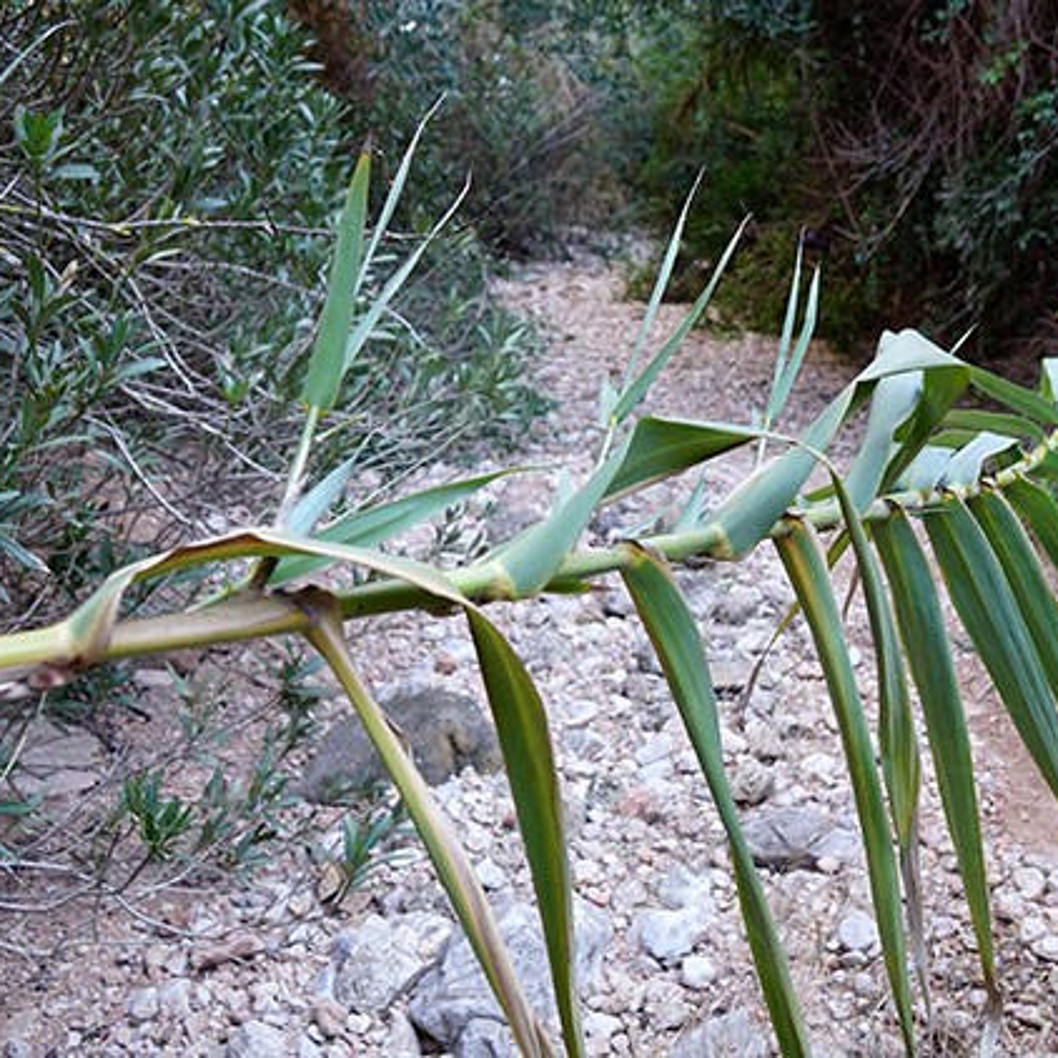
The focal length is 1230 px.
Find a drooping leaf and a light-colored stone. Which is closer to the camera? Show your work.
Drooping leaf: at (891, 723), depth ≈ 83.8 cm
Light-colored stone: at (384, 958), depth ≈ 199.1 cm
Comparison: 83.8 < 199.1
Closer: drooping leaf
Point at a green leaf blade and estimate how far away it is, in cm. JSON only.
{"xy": [856, 755], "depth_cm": 73.3}
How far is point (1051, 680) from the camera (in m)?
0.922
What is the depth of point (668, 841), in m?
2.459
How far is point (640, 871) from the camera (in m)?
2.365
